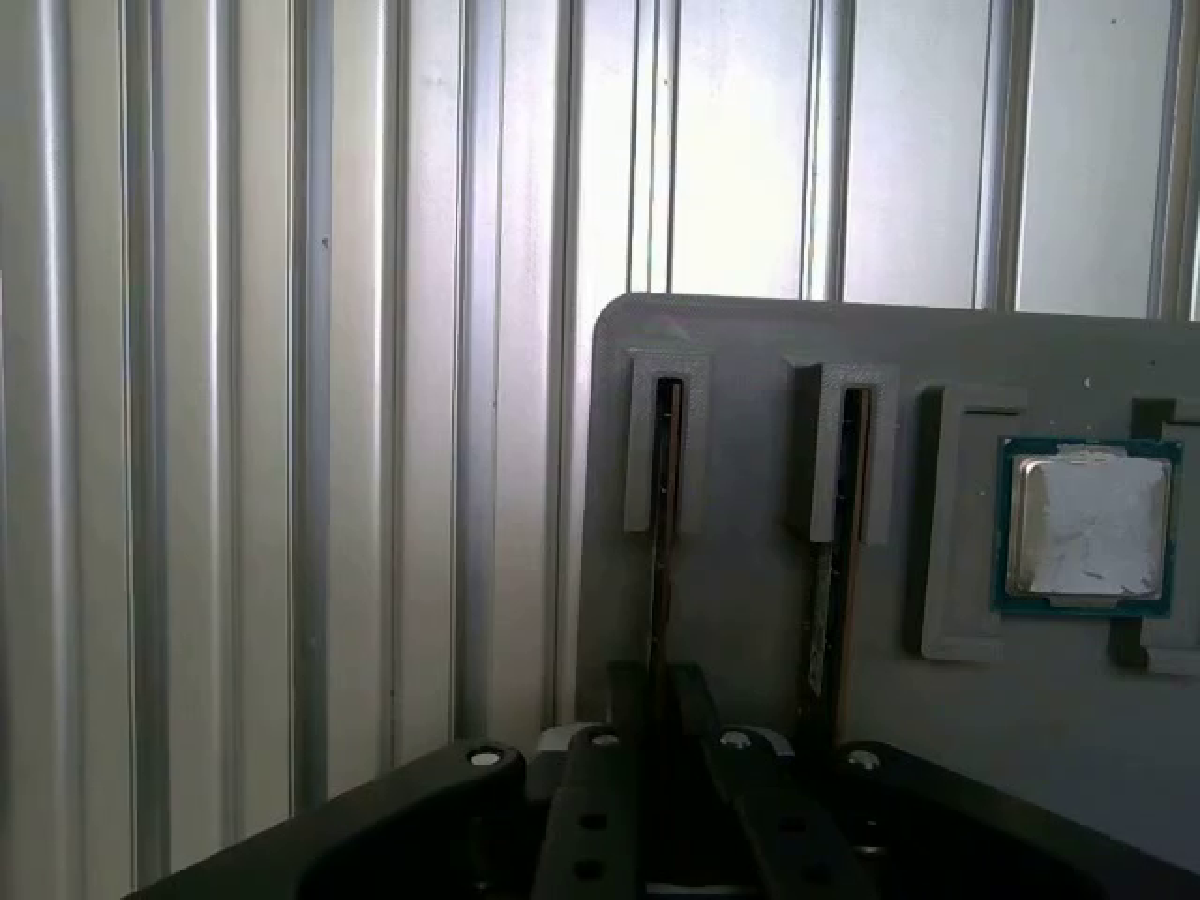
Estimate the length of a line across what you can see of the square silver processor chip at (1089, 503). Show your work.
Real span ≈ 3.3 cm
Opposite edges: (1083, 605), (1093, 446)
Apparent span = √((1093 − 1083)² + (605 − 446)²) = 159 px
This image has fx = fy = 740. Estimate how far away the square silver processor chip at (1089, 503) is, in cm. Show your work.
Distance = focal length × real span ÷ apparent span = 740 × 3.3 ÷ 159 = 15.4 cm
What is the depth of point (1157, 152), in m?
0.16
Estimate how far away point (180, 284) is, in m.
0.17
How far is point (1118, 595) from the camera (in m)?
0.15
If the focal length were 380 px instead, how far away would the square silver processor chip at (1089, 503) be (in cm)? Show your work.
Distance = focal length × real span ÷ apparent span = 380 × 3.3 ÷ 159 = 7.9 cm
